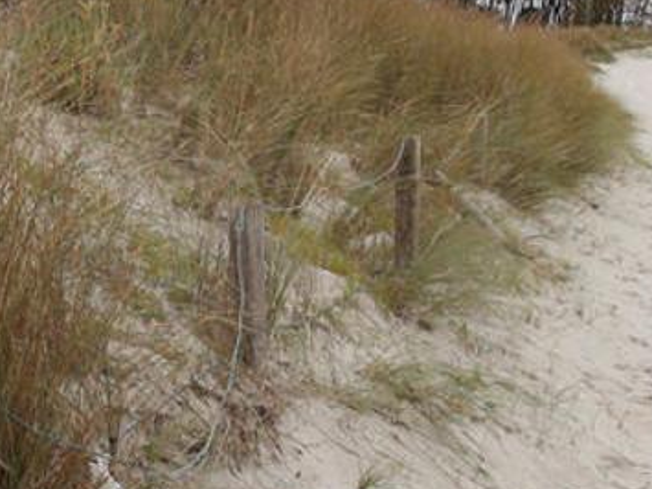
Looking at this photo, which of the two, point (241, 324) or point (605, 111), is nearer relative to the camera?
point (241, 324)

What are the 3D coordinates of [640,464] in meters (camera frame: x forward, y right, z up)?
(4.16, 0.97, -0.68)

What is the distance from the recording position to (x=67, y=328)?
2606 millimetres

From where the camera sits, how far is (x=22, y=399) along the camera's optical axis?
2427 mm

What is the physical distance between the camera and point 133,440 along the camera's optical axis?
3.00m

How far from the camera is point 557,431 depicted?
427cm

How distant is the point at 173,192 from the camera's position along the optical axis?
15.5ft

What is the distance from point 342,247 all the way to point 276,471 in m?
1.97

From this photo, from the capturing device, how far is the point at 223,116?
17.6 ft

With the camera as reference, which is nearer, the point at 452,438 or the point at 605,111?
the point at 452,438

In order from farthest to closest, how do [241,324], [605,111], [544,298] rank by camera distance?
[605,111]
[544,298]
[241,324]

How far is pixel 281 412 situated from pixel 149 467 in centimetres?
57

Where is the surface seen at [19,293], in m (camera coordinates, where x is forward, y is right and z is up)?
(2.44, -0.55, -0.09)

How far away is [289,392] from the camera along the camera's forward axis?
3.63 meters

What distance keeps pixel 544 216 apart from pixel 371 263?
246 cm

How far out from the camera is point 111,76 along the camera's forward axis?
535cm

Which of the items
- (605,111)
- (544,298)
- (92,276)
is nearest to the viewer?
(92,276)

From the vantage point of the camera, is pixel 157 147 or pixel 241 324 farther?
pixel 157 147

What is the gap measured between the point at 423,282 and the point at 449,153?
1817 mm

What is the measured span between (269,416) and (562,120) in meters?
5.74

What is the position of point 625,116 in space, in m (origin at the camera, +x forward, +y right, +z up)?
(12.22, 2.71, 1.15)

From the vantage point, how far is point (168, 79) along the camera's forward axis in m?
5.95

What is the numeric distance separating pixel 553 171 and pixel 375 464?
4650mm
